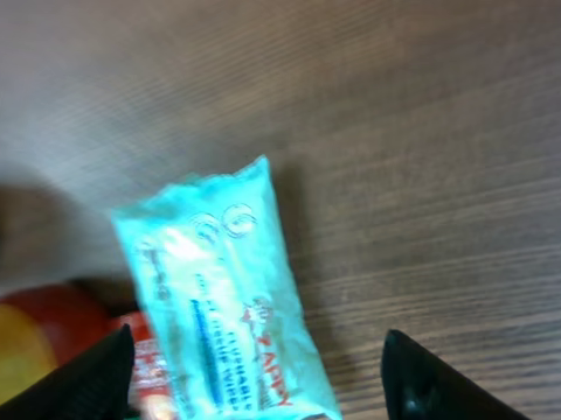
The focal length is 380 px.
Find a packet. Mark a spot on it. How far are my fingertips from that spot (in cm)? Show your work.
Where the fingertips would meet: pixel (256, 348), depth: about 9.5 cm
Packet: pixel (199, 233), depth: about 16.0 cm
Forward = object depth - fingertip depth = 16.0 - 9.5 = 6.5 cm
Right of the fingertips: about -2.4 cm
Down from the fingertips: about -2.4 cm
Total distance = sqrt(forward^2 + right^2 + down^2) = sqrt(6.5^2 + (-2.4)^2 + (-2.4)^2) = 7.3 cm
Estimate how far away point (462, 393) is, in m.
0.063
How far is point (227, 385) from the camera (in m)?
0.157
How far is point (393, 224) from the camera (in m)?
0.168
